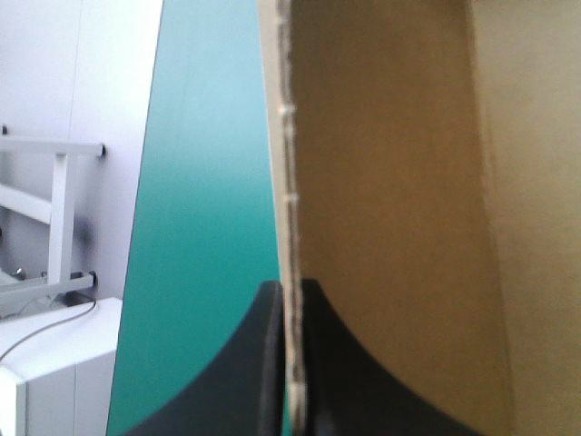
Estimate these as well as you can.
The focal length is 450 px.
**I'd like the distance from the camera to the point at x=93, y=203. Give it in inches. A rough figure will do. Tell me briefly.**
The camera is separated from the point at x=93, y=203 by 61 inches.

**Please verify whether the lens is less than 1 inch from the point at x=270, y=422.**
No

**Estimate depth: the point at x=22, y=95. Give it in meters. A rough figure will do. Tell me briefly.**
In this image, the depth of the point at x=22, y=95 is roughly 1.81 meters.

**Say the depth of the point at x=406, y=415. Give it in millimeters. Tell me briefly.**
The point at x=406, y=415 has a depth from the camera of 62 millimeters.

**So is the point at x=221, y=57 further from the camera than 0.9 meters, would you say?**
No

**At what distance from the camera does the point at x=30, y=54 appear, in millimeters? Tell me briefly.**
The z-distance from the camera to the point at x=30, y=54 is 1760 millimeters.

